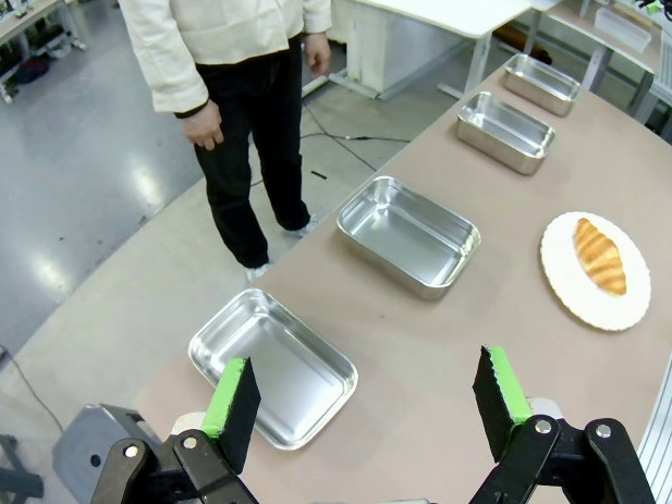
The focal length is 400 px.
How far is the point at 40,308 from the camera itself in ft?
5.011

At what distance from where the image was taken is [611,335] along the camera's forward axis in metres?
0.487

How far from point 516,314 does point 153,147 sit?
2.167m

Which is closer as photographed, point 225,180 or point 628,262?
point 628,262

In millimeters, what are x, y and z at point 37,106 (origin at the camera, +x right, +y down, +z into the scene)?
(-2537, -1254, 2509)

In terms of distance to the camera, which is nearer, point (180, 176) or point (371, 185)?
point (371, 185)

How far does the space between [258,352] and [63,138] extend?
2.652 metres

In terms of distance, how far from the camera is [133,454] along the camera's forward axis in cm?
8.4

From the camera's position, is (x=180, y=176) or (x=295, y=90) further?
(x=180, y=176)

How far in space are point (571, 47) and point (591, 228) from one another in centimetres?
323.9

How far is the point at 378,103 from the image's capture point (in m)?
2.199

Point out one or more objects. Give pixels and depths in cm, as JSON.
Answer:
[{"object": "croissant", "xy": [599, 254], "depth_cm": 53.4}]

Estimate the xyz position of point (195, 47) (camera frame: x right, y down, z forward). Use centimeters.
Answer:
(-28.2, -41.3, 68.7)

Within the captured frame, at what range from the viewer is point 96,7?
3819mm

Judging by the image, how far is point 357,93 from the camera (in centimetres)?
226.2

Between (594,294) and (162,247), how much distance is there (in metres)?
1.685

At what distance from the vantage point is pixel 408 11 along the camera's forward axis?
1.083m

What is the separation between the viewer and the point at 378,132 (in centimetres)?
205.4
